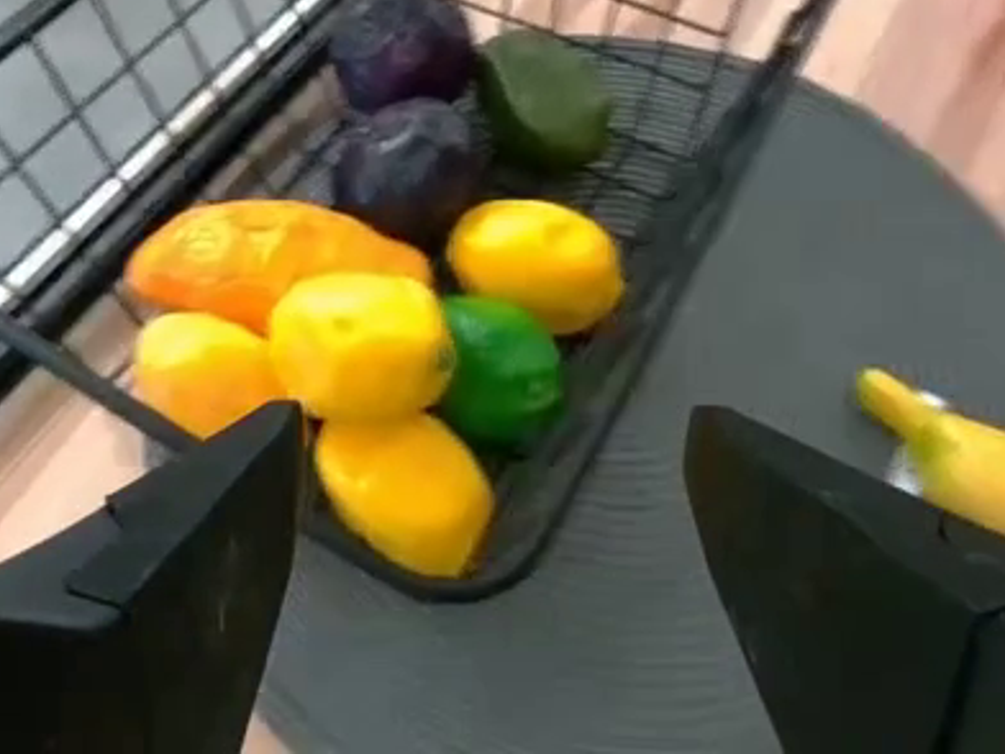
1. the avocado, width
6.0 cm.
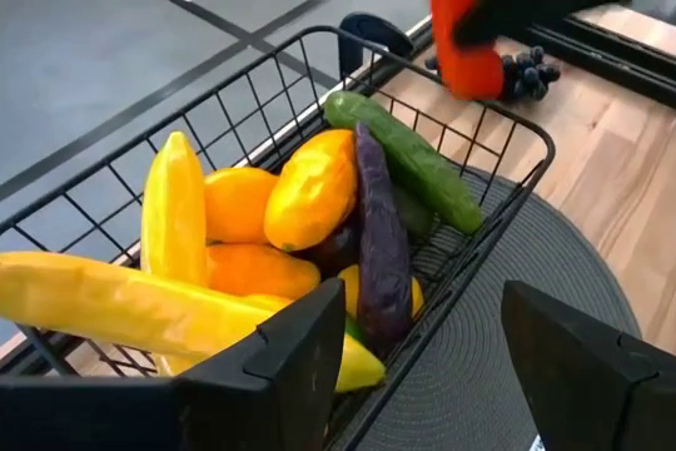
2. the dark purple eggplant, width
3.0 cm.
